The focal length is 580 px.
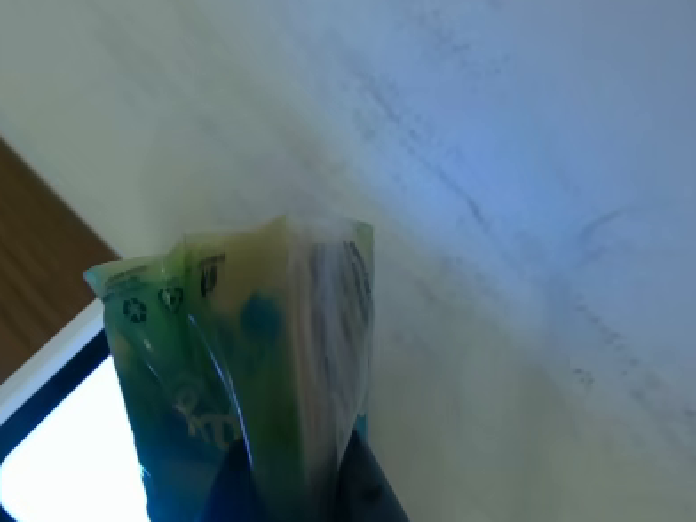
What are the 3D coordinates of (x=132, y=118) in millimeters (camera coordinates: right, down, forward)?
(-80, -53, 207)

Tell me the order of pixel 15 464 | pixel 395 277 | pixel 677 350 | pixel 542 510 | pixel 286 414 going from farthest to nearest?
pixel 542 510, pixel 395 277, pixel 677 350, pixel 15 464, pixel 286 414

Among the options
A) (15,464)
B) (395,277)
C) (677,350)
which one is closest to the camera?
(15,464)

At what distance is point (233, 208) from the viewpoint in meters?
0.209

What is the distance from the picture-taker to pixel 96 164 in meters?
0.226

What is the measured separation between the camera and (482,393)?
210mm

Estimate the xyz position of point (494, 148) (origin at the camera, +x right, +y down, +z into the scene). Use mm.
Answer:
(39, -30, 161)

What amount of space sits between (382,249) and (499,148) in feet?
0.171

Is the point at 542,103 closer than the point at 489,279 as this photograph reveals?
Yes

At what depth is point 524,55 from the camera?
146 mm

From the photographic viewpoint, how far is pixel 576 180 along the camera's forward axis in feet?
0.516

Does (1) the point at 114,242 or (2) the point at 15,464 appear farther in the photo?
(1) the point at 114,242

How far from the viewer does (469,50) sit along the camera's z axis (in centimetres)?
15.0

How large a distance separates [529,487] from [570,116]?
0.144m

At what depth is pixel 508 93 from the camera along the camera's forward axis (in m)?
0.152

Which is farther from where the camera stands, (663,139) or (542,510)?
(542,510)

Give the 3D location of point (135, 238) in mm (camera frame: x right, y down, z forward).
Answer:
(-90, -9, 237)

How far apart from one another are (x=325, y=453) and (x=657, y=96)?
0.375 feet

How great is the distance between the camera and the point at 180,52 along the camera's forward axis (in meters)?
0.184

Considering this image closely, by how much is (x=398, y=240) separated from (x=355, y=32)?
6.5cm

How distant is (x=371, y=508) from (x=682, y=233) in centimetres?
12.3

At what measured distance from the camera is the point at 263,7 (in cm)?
16.5

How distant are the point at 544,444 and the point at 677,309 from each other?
72mm
